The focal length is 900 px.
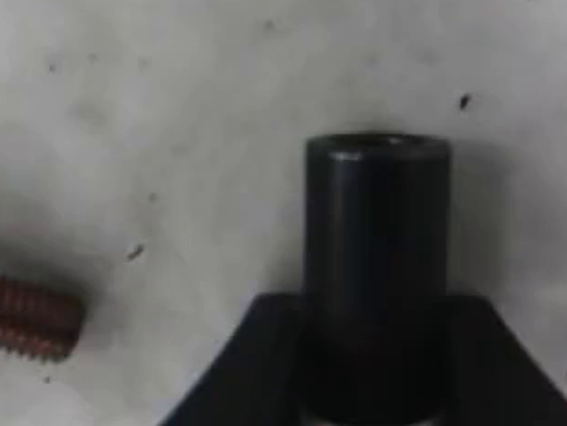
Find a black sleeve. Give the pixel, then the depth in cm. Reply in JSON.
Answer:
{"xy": [378, 263], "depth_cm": 10.4}

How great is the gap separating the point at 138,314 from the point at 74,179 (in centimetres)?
2.0

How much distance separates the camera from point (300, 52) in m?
0.116

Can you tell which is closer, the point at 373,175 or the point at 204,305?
the point at 373,175

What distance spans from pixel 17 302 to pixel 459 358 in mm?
55

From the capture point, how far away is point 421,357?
10.5 centimetres

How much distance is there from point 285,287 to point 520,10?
0.047 meters

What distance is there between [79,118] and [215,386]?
0.136 ft

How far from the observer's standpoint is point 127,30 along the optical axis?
117mm

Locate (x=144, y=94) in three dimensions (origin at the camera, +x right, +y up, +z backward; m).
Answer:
(-0.018, 0.015, -0.118)

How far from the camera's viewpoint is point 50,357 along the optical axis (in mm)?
119

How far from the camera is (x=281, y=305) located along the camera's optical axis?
0.116 m

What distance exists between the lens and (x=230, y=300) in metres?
0.121

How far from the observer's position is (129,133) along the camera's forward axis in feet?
0.390

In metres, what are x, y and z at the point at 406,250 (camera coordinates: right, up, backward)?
(0.014, -0.004, -0.104)

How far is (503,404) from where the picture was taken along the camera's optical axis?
9.3 cm
